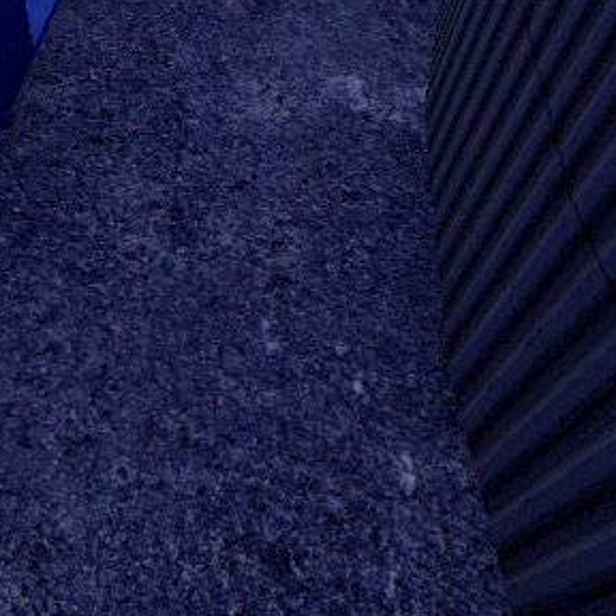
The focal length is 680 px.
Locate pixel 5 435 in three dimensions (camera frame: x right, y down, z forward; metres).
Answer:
(-1.05, 0.44, 2.28)

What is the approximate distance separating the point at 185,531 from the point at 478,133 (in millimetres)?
1796

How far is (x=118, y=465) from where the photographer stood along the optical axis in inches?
90.8

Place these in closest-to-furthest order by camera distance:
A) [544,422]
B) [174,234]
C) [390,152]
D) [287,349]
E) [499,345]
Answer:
[544,422], [499,345], [287,349], [174,234], [390,152]

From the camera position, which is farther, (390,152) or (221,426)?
(390,152)

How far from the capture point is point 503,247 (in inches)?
92.6

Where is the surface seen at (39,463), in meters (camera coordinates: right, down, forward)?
(-0.92, 0.52, 2.25)

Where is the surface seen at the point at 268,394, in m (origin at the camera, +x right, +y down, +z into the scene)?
(-0.16, 0.31, 2.55)

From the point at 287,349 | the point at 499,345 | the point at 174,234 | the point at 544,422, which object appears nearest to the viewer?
the point at 544,422

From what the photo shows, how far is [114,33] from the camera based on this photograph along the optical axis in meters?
3.50

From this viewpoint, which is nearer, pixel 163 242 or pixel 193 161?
pixel 163 242

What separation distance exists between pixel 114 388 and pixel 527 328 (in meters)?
1.39

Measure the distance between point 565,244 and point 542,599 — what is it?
3.31ft

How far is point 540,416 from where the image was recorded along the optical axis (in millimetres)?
2132

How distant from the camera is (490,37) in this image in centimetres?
269

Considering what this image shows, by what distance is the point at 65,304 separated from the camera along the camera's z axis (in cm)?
258

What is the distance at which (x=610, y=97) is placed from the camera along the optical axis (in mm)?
1799

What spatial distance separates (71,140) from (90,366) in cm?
120

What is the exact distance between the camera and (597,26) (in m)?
1.90

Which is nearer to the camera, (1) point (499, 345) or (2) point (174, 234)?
(1) point (499, 345)

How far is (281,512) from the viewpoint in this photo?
7.68ft

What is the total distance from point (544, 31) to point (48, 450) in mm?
2110

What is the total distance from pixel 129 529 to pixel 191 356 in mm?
658
